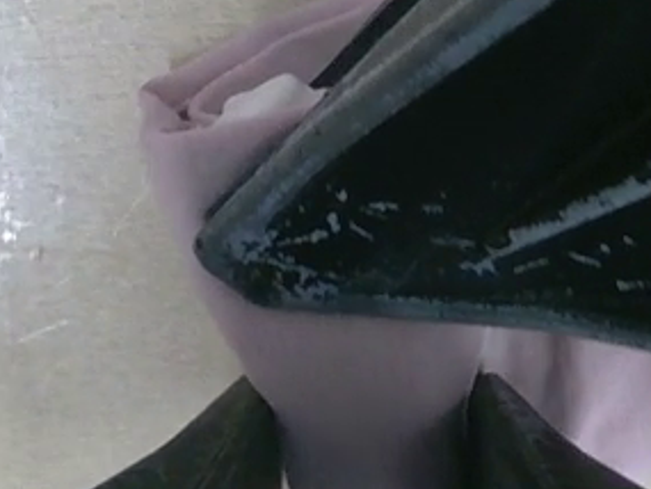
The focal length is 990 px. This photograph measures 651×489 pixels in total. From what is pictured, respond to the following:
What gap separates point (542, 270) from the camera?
0.346ft

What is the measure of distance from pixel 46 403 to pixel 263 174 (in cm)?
6.8

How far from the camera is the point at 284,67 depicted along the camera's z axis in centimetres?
13.4

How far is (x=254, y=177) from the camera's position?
0.372 feet

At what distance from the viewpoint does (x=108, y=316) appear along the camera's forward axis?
0.502 feet

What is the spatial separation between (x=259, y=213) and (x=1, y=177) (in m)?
0.05

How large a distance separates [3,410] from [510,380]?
0.08m

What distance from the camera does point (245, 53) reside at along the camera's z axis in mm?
137

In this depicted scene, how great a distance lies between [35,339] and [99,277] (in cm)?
1.4

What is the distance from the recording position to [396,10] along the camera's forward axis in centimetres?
11.6

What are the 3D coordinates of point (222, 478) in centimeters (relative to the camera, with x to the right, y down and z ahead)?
(-1.0, 2.2, 9.9)

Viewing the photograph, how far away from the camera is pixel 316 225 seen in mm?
111

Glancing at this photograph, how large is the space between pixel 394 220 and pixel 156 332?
0.06 meters

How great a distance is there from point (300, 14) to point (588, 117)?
0.191 ft

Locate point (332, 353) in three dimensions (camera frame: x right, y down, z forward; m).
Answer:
(0.001, 0.013, 0.127)

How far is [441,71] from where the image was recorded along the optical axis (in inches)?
3.38

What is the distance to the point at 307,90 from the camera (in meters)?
0.12

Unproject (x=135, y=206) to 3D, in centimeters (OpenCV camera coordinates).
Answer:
(-2.7, -0.6, 14.6)
